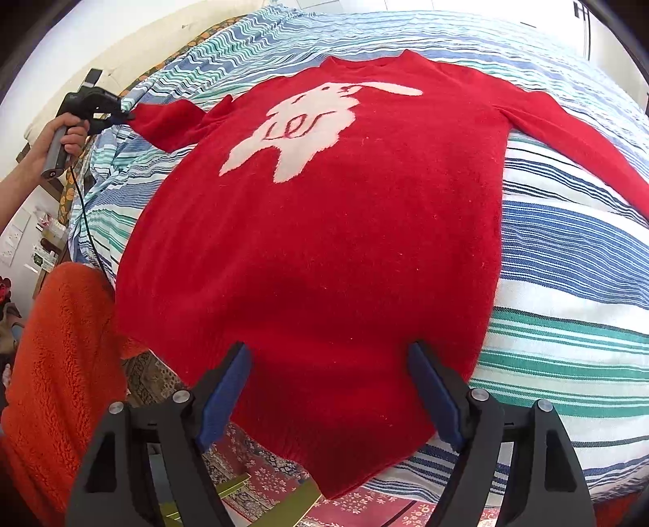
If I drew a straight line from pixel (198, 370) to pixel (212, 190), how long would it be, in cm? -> 14.5
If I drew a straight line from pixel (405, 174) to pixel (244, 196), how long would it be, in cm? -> 11.0
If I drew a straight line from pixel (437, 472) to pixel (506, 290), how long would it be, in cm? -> 8.6
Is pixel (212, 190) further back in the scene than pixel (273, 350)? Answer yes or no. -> Yes
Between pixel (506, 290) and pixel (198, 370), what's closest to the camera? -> pixel (506, 290)
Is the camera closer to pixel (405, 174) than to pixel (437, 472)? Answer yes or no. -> No
